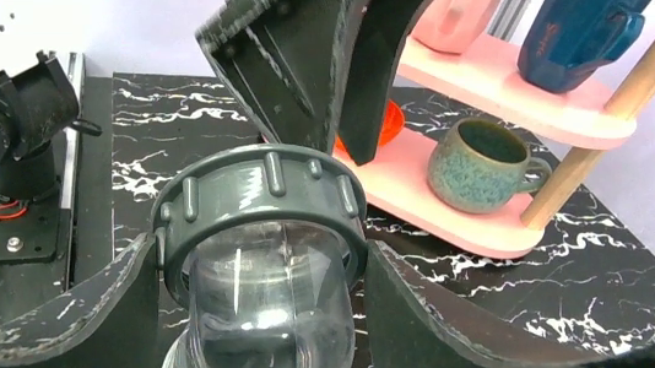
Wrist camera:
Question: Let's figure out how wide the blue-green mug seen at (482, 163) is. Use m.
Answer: 0.102m.

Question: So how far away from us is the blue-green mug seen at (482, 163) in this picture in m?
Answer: 0.530m.

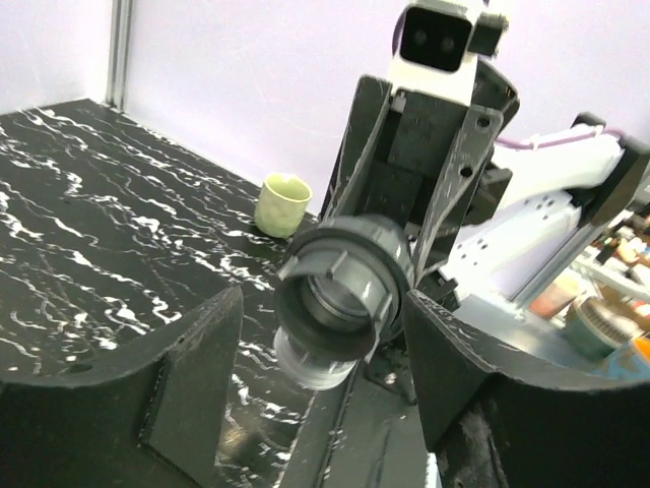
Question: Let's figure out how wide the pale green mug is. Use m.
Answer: 0.083m.

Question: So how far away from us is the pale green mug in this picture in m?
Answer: 0.685m.

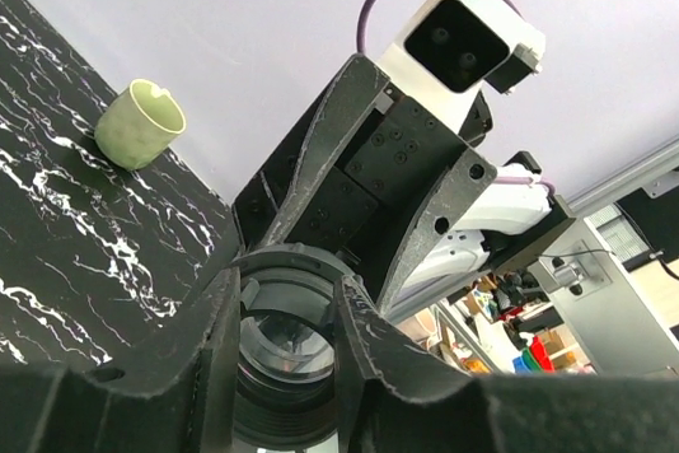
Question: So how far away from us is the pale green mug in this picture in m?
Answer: 0.595m.

